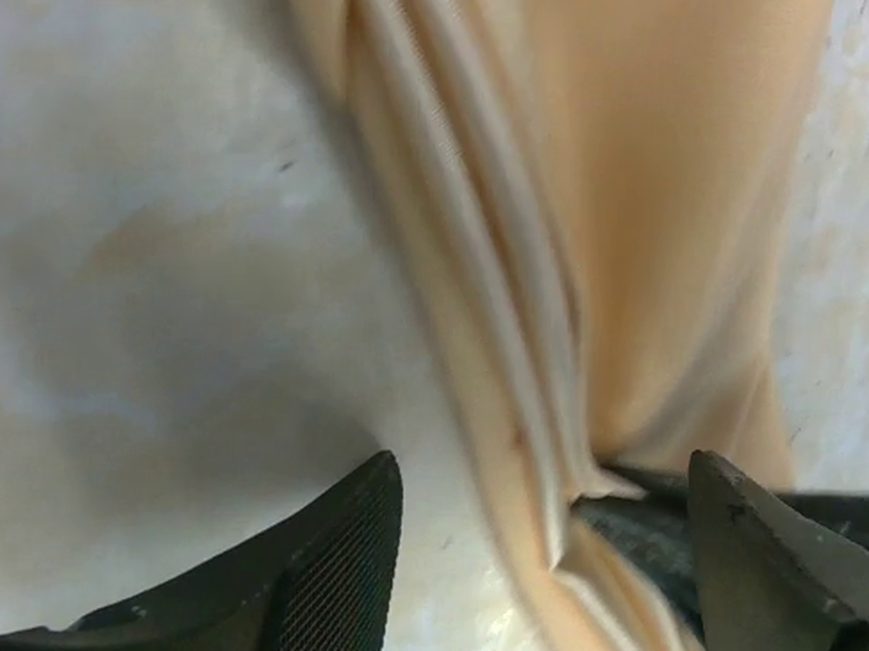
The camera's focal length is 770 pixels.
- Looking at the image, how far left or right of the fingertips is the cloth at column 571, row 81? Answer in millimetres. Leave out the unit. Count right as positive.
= 5
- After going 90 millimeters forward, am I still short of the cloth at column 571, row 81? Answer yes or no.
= No.
